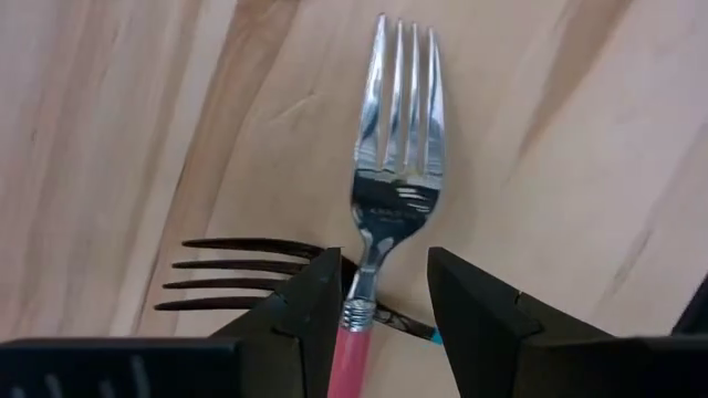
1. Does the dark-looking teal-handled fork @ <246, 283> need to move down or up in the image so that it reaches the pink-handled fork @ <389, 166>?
Up
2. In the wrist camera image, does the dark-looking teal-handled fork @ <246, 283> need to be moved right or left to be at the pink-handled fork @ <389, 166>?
Right
